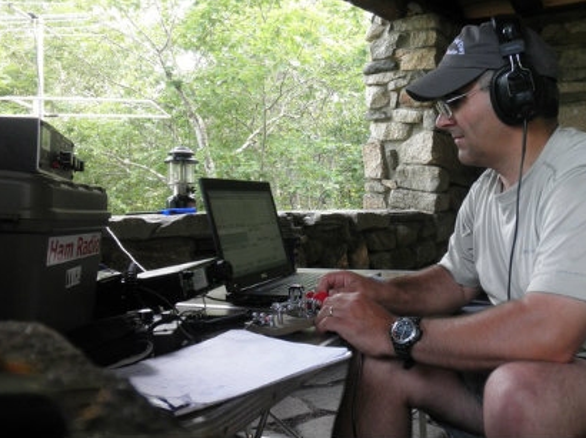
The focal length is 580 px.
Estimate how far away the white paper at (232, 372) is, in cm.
81.7
